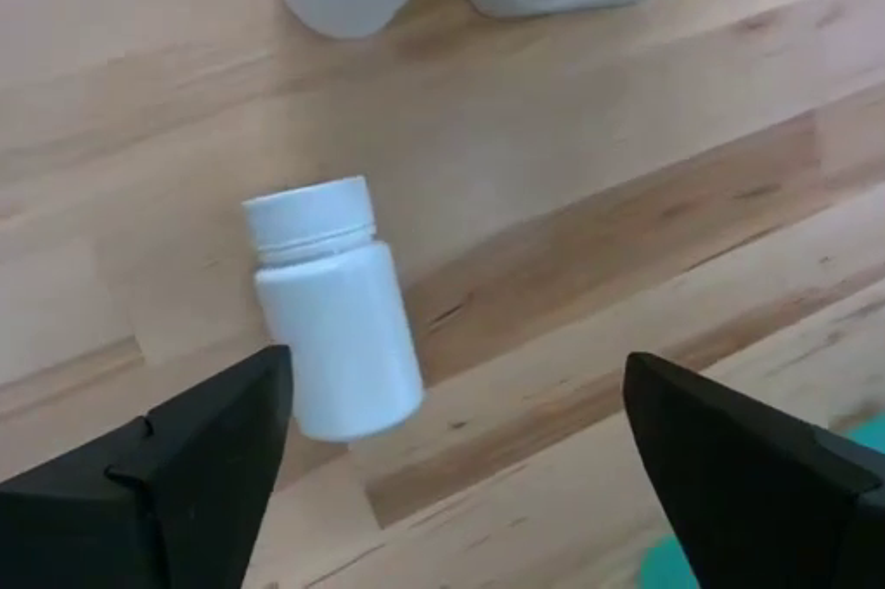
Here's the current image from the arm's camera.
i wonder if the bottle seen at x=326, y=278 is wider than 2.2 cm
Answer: Yes
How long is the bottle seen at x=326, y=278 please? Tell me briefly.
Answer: Around 7.0 cm, longest side.
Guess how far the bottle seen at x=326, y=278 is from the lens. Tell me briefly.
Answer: Approximately 14.9 cm.
